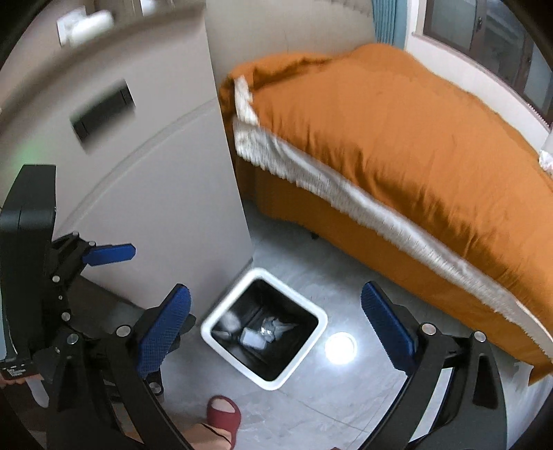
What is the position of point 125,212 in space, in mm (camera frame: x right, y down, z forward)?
(-206, -20, 239)

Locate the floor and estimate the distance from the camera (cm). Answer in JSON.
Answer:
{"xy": [346, 398], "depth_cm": 50.9}

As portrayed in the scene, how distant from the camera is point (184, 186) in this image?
12.45 inches

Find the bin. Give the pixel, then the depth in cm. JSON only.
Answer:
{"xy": [311, 341], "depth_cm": 38.4}

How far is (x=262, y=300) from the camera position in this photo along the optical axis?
643 millimetres

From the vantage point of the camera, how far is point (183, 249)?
39.2cm

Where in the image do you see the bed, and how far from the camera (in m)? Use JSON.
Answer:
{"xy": [397, 138], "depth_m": 0.389}

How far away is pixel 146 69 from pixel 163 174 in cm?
15.3

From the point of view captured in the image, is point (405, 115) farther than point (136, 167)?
Yes

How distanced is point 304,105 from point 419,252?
0.44 m

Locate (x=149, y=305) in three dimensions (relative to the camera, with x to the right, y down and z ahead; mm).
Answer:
(-266, 165, 367)

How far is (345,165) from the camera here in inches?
15.73

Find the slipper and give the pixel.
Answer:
(224, 415)

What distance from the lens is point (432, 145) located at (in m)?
0.38

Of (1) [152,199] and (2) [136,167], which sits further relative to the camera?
(1) [152,199]

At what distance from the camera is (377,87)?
0.53m

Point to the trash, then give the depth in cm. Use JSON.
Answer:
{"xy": [264, 331], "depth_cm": 60.7}

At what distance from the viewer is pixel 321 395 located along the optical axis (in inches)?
20.70

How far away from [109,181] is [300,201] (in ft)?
1.54

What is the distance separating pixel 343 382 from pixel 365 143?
0.71 meters

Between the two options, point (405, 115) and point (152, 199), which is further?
point (405, 115)

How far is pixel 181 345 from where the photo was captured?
2.047 feet

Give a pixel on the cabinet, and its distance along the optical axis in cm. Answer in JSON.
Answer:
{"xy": [156, 173], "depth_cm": 25.7}
